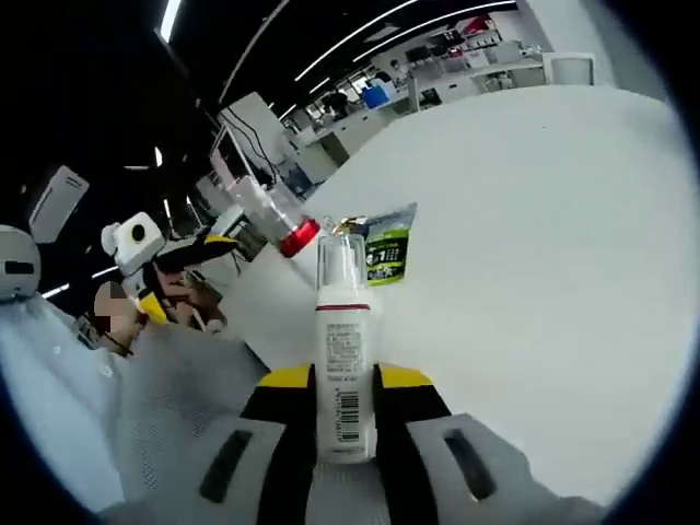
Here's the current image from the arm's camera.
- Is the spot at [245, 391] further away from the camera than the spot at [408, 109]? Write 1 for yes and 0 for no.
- 0
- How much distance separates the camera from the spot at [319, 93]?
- Approx. 4.16m.
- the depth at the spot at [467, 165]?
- Approx. 0.34m.
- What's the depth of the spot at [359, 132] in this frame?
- Approx. 2.54m.
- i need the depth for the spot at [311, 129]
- Approx. 3.33m.
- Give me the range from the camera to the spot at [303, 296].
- Approx. 0.35m.
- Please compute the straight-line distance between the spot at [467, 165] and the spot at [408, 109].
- Approx. 2.49m.
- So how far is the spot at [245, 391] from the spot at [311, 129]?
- Approx. 3.90m.
